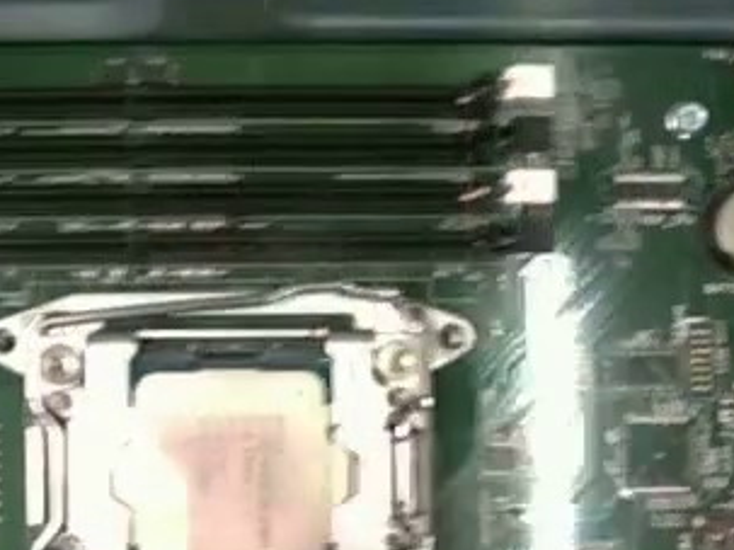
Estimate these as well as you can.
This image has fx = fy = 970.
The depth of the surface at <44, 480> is 7 inches.
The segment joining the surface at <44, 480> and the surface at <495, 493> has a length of 4 inches.
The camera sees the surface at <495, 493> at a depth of 8 inches.
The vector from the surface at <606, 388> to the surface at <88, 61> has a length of 5 inches.
